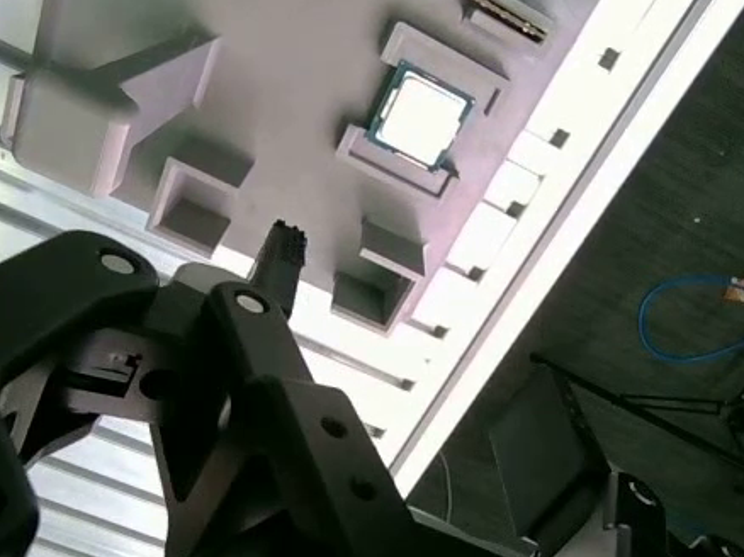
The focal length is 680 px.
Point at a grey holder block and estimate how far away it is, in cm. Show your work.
Pixel: (206, 219)
Endpoints: (178, 240), (216, 146)
Span in the image = √((216 - 178)² + (240 - 146)²) = 101 px
True span ≈ 5.0 cm
Depth = focal length · true span / span in the image = 680 · 5.0 / 101 = 33.7 cm
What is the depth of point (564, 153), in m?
0.329
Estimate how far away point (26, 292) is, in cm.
9.0
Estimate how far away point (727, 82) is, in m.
1.090
